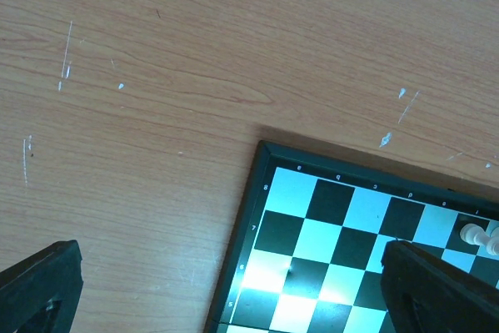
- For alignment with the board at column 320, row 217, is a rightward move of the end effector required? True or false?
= True.
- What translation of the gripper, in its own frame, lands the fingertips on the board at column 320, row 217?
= Right: 6.7 cm, down: 8.1 cm, forward: 12.7 cm.
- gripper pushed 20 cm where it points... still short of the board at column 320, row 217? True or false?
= False.
